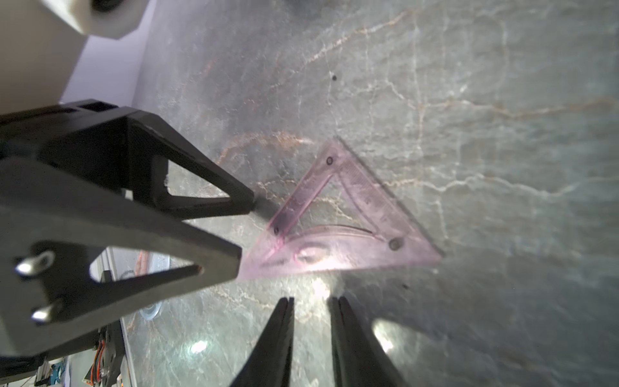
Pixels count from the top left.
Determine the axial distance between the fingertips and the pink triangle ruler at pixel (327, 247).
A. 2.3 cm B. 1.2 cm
A. 2.3 cm
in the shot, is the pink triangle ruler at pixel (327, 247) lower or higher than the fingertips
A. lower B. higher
B. higher
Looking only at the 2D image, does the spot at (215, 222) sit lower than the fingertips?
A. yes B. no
B. no
